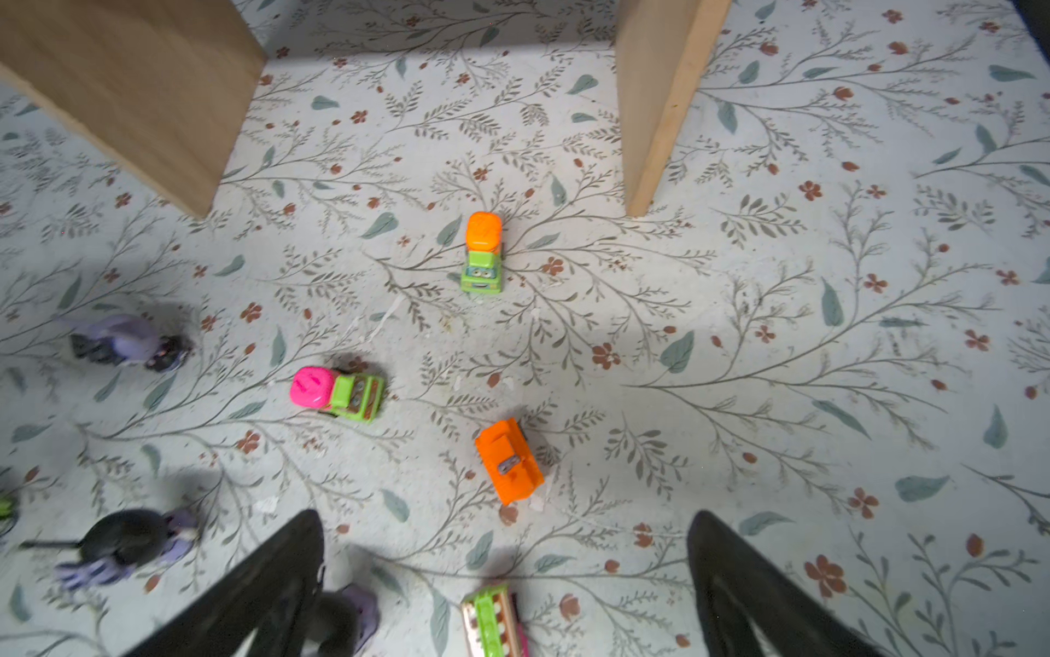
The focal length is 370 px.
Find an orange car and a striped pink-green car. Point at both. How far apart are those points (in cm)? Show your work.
Orange car: pixel (508, 460), depth ≈ 21.1 cm
Striped pink-green car: pixel (490, 620), depth ≈ 18.5 cm
Gap across the image ≈ 6.6 cm
Depth gap = 21.1 − 18.5 = 2.6 cm
Straight-line distance = √(gap across the image² + depth gap²) = √(6.6² + 2.6²) = 7.1 cm
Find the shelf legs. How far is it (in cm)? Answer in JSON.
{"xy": [658, 102], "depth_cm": 21.5}
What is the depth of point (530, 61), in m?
0.36
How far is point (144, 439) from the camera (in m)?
0.27
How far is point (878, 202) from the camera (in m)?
0.28
